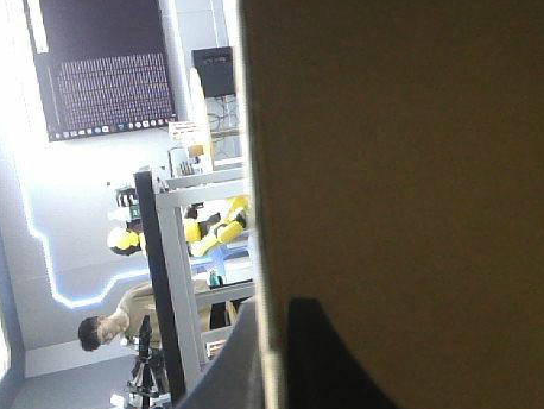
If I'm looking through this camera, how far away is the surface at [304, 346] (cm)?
Around 10 centimeters.
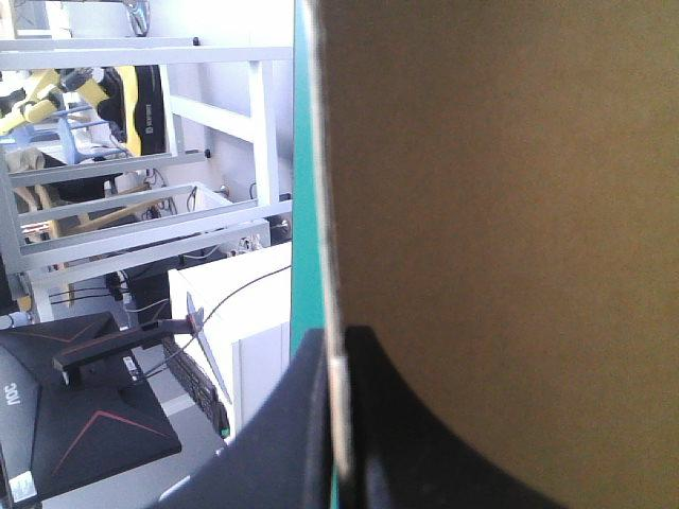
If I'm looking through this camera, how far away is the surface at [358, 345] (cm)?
Around 10 centimeters.
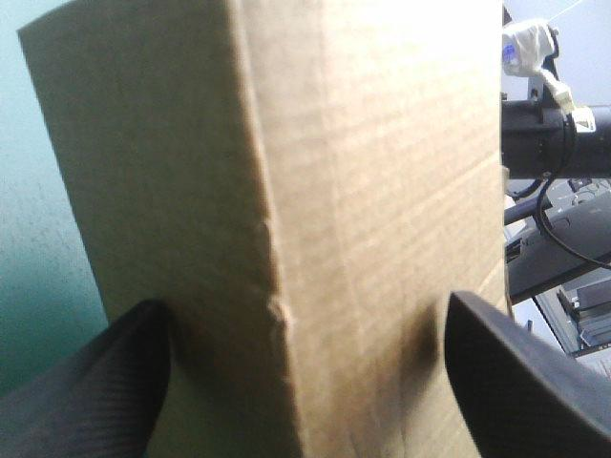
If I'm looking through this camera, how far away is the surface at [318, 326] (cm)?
Around 9 centimeters.
